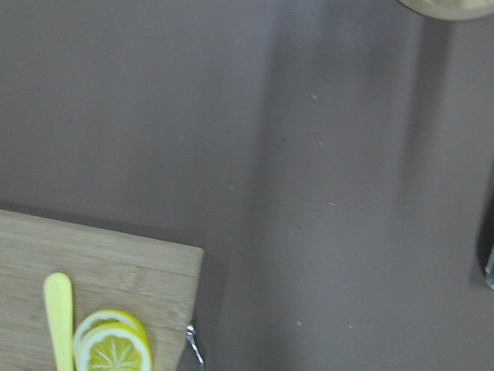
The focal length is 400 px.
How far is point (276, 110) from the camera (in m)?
0.338
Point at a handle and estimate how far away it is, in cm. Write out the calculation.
Pixel: (58, 293)
Edge pixels: (48, 322), (71, 321)
Span in pixels = √((71 - 48)² + (322 - 321)²) = 23 px
Physical span ≈ 1.9 cm
Depth = focal length · physical span / span in pixels = 400 · 1.9 / 23 = 33.0 cm
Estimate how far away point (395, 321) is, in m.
0.333
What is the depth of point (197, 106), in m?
0.340
